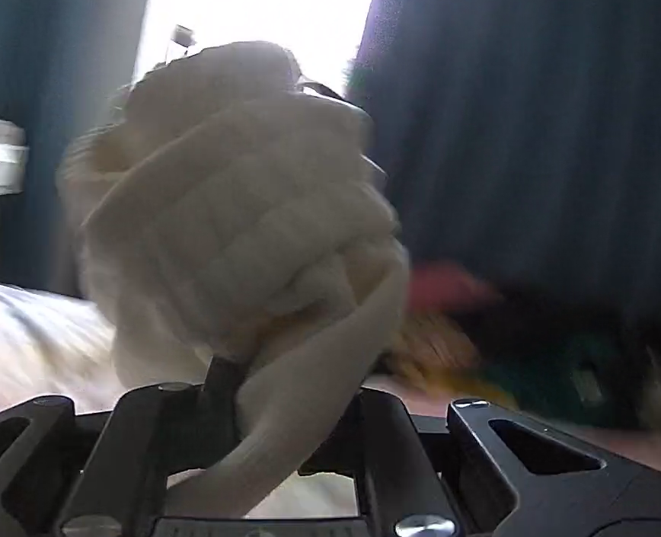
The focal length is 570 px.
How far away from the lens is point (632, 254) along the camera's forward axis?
1561 mm

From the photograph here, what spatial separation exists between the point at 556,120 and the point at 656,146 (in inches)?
13.42

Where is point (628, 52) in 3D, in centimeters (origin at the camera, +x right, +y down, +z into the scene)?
(91.8, -61.5, 144.5)

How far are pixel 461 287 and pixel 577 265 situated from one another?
442 mm

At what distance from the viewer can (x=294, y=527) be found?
0.064m

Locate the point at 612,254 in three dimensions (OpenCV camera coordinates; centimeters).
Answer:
(86.1, -2.6, 157.1)

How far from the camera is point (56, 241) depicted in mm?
1854

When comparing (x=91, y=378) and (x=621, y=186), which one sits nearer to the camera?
(x=91, y=378)

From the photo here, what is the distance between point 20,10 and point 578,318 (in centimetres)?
207.4

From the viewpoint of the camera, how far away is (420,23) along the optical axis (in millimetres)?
1535

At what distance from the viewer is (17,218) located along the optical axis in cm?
182.5

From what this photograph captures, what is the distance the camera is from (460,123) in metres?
1.581

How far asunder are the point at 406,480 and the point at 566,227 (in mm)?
1667

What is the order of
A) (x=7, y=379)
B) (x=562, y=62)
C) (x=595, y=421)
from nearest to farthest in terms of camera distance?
(x=7, y=379) < (x=595, y=421) < (x=562, y=62)

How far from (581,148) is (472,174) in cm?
34.6

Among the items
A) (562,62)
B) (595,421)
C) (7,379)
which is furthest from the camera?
(562,62)

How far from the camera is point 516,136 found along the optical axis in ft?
5.125

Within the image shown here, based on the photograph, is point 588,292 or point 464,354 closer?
point 464,354

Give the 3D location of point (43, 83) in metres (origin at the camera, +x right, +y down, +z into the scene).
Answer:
(-1.003, -0.645, 1.731)

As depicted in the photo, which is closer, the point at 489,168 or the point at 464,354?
the point at 464,354

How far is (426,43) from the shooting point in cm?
154.6

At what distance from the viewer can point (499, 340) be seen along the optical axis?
4.271 ft

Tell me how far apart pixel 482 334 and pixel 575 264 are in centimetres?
49.5
